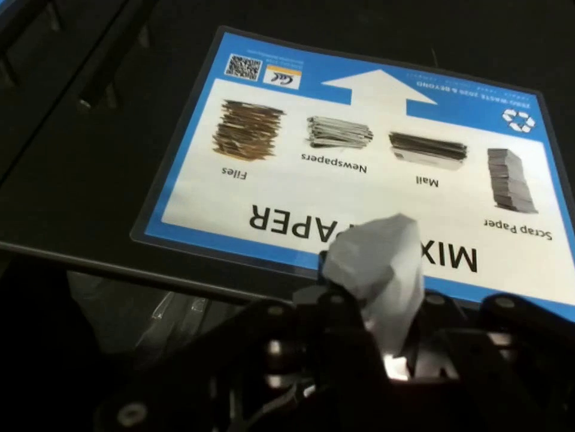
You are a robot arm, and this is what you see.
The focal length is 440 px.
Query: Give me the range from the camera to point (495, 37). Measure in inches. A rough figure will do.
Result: 17 inches or so.
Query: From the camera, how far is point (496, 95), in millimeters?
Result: Roughly 388 millimeters from the viewpoint.
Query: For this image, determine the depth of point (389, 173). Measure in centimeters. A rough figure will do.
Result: Estimated at 32 centimeters.
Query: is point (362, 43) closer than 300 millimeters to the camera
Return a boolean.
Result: false
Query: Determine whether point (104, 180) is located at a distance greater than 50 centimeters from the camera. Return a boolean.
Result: false
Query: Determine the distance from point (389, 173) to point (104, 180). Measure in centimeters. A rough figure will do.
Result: Best guess: 20 centimeters.
